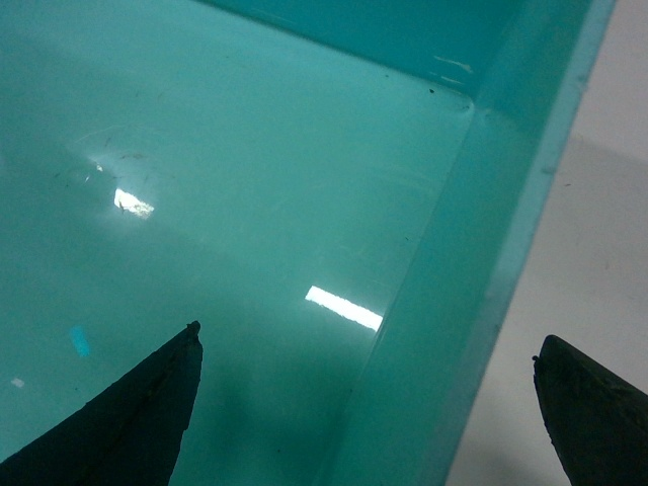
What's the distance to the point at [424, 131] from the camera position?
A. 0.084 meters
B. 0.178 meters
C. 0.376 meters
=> B
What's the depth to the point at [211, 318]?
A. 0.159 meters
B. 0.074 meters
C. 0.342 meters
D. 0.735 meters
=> A
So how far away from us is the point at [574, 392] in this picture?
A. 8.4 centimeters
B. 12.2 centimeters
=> A
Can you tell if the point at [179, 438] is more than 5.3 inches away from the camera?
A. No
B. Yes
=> A
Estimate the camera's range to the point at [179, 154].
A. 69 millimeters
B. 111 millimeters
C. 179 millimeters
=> C
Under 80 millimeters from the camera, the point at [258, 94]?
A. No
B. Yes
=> A
